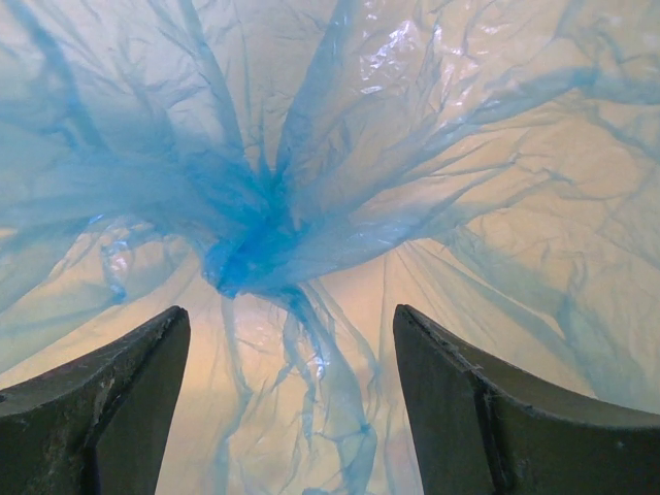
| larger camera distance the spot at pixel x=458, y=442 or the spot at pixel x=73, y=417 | spot at pixel x=458, y=442 |
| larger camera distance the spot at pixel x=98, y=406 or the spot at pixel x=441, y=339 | spot at pixel x=441, y=339 |
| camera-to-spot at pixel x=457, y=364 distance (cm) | 9.5 |
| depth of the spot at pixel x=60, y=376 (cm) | 8.3 |
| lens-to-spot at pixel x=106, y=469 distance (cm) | 8.1 |
